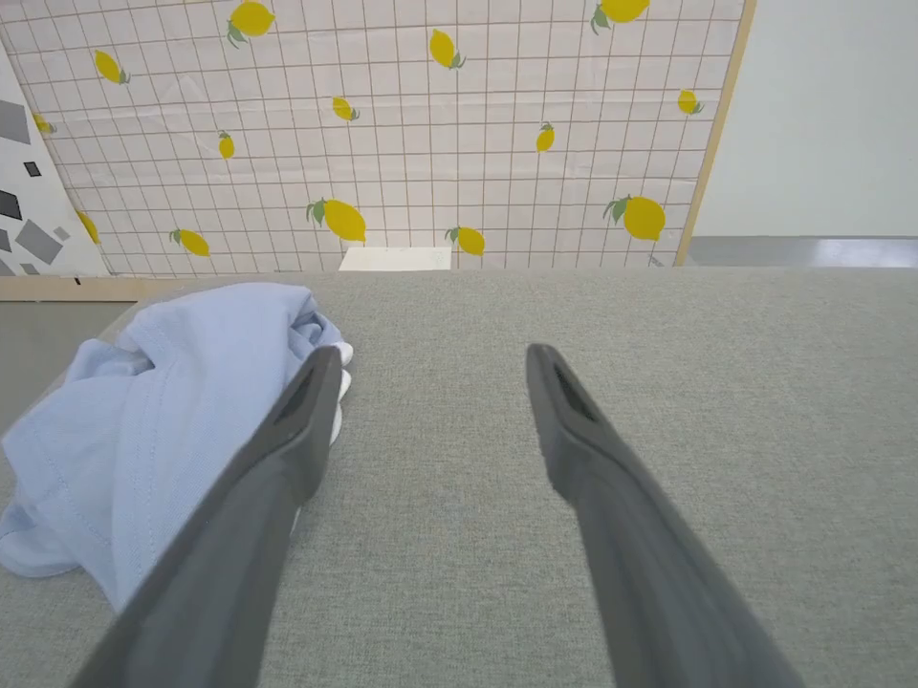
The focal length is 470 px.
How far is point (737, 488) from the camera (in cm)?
23.9
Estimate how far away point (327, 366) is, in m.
0.10
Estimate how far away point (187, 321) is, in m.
0.26
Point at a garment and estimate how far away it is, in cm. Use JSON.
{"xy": [121, 447], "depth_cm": 21.1}
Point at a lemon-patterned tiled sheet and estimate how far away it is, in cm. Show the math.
Location: (274, 130)
Edge pixels: (45, 138), (709, 138)
Size in the image = 709 − 45 = 664 px
Actual size ≈ 126.0 cm
Depth = focal length × actual size / size in the image = 470 × 126.0 / 664 = 89.2 cm
